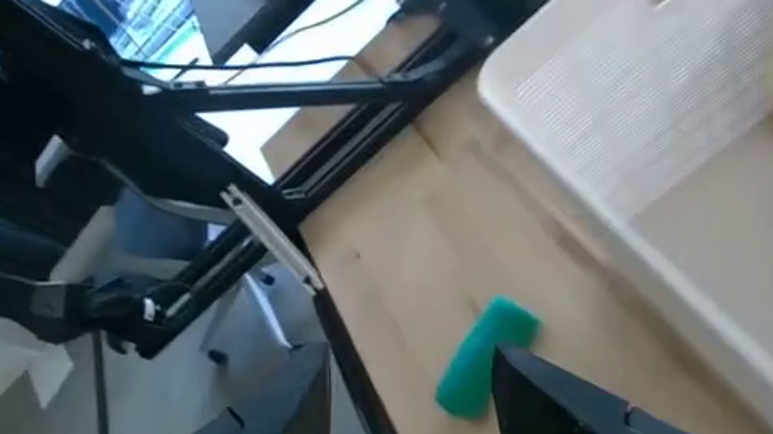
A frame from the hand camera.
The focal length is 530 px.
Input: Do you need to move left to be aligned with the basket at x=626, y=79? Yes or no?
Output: no
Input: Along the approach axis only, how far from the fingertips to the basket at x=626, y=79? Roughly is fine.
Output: ~24 cm
